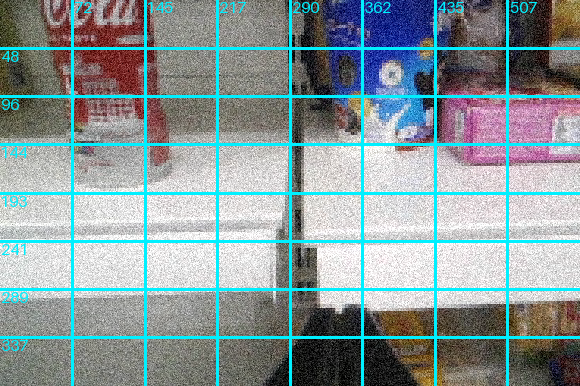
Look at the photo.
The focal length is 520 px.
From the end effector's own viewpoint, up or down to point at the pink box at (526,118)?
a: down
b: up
b
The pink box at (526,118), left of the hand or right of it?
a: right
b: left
a
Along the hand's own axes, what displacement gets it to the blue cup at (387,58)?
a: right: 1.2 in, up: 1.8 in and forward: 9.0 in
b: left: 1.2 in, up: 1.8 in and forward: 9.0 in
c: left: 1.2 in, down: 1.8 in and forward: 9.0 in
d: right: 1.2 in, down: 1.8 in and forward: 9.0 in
a
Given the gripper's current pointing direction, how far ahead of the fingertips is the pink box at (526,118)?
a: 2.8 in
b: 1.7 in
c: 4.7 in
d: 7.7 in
d
